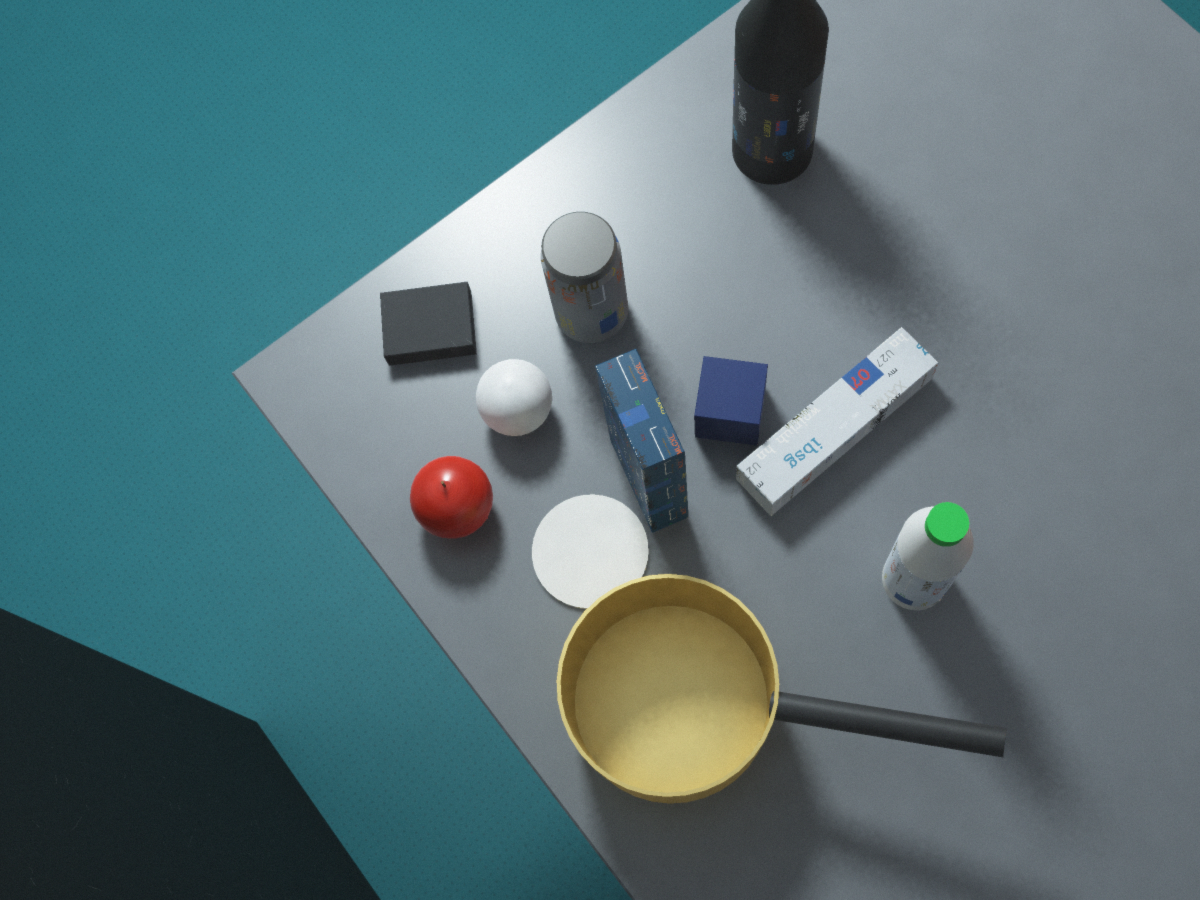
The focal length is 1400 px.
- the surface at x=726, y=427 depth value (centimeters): 119.2
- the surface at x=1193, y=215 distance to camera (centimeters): 126.2
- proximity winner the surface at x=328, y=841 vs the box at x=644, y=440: box at x=644, y=440
